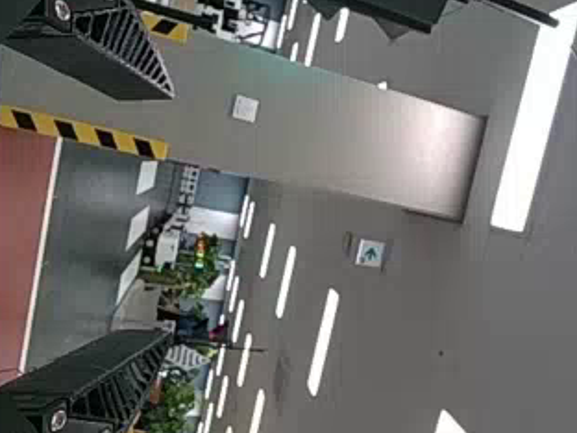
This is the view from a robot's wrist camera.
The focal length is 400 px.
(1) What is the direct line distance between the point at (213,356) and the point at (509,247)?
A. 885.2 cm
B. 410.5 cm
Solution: A. 885.2 cm
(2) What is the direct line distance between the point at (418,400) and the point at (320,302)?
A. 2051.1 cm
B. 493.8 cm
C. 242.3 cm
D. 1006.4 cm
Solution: C. 242.3 cm
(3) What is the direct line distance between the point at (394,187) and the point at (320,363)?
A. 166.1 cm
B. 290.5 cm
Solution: B. 290.5 cm
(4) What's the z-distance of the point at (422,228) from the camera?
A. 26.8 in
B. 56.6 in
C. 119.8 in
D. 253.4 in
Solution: C. 119.8 in
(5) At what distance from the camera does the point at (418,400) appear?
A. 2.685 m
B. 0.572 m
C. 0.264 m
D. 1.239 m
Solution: A. 2.685 m
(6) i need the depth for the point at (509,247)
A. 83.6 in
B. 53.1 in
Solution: A. 83.6 in
